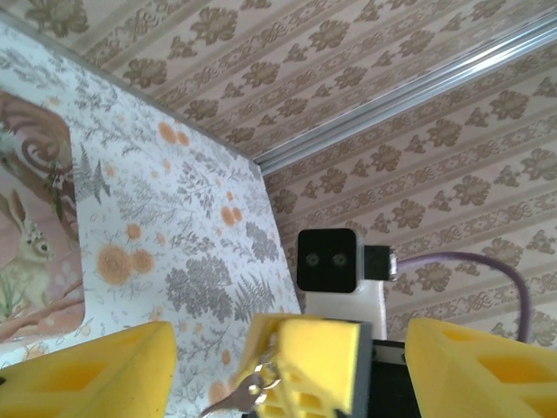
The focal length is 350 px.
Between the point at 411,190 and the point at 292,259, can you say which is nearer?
the point at 411,190

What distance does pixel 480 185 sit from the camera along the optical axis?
716mm

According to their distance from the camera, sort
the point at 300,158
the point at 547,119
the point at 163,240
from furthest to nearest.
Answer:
the point at 300,158 → the point at 547,119 → the point at 163,240

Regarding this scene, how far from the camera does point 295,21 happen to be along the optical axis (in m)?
0.54

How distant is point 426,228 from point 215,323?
49.0 cm

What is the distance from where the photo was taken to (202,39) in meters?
0.52

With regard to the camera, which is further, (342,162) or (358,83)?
(342,162)

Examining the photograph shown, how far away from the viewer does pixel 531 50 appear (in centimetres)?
71.4

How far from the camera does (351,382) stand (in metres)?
0.13

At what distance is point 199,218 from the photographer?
1.876 feet

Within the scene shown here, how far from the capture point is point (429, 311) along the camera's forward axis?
2.353 feet

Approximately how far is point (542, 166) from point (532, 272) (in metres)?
0.21

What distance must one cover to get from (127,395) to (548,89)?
0.89 m

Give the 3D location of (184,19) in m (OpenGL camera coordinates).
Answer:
(-0.130, 0.264, -0.485)

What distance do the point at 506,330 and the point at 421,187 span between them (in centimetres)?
32.2

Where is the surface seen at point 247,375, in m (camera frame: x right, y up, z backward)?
(-0.012, -0.063, -0.134)

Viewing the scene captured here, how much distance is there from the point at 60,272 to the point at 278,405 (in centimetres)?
18.7

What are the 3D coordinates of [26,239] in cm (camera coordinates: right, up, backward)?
(-16.6, -2.0, -23.2)

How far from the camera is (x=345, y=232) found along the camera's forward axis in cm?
22.2

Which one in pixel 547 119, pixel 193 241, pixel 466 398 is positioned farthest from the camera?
pixel 547 119

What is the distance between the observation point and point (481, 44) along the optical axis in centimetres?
71.9

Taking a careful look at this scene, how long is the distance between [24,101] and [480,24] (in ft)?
2.47

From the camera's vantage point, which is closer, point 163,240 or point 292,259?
point 163,240
